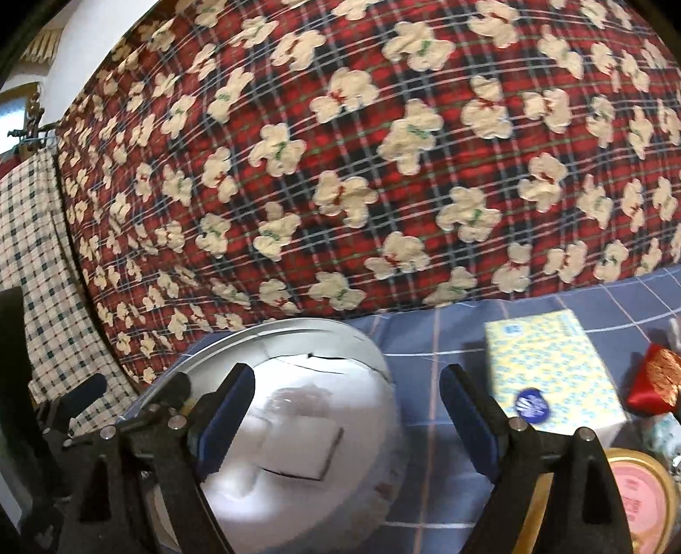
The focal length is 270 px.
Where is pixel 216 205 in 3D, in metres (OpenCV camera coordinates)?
(-0.176, -0.104, 0.347)

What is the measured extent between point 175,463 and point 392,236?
11.85 inches

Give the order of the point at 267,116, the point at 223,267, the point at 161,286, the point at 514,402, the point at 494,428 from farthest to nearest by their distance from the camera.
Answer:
the point at 161,286 > the point at 223,267 > the point at 267,116 > the point at 514,402 > the point at 494,428

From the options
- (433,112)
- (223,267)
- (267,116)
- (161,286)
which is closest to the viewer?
(433,112)

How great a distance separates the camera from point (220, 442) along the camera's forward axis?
71 millimetres

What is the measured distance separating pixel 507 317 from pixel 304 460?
27.2 centimetres

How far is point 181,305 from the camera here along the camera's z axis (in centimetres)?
52.1

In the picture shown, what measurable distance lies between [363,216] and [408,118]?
0.415 ft

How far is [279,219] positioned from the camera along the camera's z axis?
338 mm

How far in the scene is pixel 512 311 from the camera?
286mm

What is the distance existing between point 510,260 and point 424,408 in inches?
8.54

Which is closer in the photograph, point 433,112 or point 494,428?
point 494,428

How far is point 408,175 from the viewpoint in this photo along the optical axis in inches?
10.90

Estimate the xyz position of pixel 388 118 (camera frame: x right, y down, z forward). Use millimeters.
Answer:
(51, -171, 251)

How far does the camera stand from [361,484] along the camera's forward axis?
0.335 feet

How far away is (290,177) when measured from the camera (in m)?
0.30

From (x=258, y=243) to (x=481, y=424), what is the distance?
0.34 meters

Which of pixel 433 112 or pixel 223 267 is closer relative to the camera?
pixel 433 112

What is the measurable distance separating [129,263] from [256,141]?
51.1 cm

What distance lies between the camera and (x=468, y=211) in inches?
11.03

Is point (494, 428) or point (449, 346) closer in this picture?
point (494, 428)

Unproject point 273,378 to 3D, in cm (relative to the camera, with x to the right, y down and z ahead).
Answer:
(-8.1, 11.9, 29.9)

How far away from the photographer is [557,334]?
158mm
